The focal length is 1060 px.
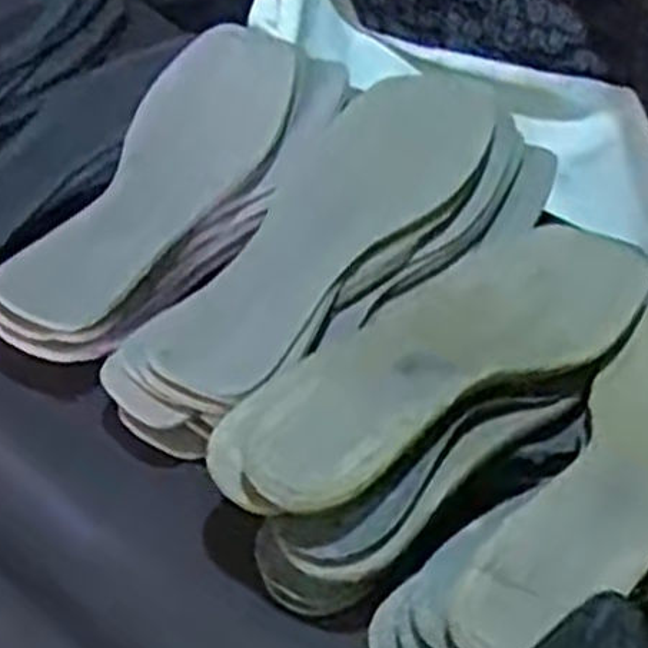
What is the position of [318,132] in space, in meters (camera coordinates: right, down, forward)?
(-0.004, -0.109, 0.619)

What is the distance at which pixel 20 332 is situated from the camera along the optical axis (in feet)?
1.72

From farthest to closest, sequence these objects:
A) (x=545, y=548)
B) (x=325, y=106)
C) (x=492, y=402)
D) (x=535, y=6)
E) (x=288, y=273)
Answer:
(x=535, y=6)
(x=325, y=106)
(x=288, y=273)
(x=492, y=402)
(x=545, y=548)

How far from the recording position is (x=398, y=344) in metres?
0.48

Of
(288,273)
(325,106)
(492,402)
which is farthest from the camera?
(325,106)

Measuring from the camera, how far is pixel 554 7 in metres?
0.81

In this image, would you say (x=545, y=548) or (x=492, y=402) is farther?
(x=492, y=402)

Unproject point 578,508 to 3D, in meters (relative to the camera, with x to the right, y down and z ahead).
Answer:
(0.104, 0.076, 0.434)

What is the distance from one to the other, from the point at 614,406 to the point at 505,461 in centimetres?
5.5

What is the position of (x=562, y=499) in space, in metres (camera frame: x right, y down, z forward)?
(0.099, 0.073, 0.438)

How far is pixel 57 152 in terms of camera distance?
0.69 metres

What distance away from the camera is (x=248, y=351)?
0.50 metres

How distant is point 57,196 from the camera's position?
26.17 inches

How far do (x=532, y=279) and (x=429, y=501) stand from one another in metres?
0.15

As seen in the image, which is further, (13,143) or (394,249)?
(13,143)

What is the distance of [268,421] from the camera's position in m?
0.44

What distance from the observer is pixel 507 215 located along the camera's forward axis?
599 millimetres

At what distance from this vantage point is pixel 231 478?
431 mm

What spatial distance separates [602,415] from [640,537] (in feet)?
0.27

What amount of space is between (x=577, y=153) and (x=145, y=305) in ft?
1.46

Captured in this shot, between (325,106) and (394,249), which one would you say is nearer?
(394,249)

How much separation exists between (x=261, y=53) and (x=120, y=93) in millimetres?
128

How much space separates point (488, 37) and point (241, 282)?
41.5 cm
